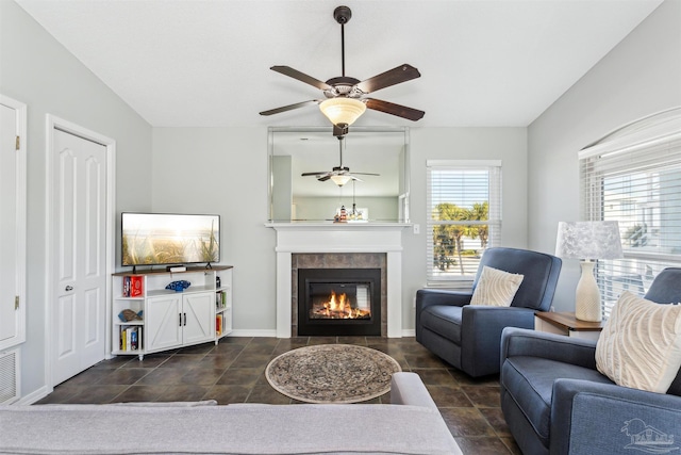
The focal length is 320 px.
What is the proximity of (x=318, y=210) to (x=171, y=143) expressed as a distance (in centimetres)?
195

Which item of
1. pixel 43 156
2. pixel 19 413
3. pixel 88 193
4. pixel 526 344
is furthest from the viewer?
pixel 88 193

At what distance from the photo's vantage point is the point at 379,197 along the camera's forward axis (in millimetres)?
3850

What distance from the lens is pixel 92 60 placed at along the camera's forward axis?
2.79 meters

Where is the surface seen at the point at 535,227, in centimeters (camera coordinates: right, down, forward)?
(226, 0, 372)

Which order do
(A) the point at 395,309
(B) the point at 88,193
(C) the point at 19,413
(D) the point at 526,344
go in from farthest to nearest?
(A) the point at 395,309 > (B) the point at 88,193 > (D) the point at 526,344 > (C) the point at 19,413

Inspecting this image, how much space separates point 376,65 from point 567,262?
2.65 meters

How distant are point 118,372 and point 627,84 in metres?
4.84

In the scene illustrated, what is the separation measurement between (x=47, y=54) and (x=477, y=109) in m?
3.89

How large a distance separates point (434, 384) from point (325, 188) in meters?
2.28

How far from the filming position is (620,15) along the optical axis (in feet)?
7.55

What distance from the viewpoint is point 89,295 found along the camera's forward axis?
2955 millimetres

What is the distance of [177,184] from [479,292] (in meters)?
3.58

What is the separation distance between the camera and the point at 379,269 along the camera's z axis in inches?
151

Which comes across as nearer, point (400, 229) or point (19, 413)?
point (19, 413)

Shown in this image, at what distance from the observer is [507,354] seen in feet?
6.49

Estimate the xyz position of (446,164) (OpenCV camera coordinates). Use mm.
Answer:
(1289, -764, 3922)

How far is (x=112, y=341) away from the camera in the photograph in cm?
319

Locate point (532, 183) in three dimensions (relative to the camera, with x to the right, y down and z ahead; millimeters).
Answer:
(2262, -514, 3795)

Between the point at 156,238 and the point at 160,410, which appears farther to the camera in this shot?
the point at 156,238

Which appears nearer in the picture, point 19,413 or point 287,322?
point 19,413

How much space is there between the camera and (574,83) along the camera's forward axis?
3.05 meters

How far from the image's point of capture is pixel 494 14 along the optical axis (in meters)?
2.33
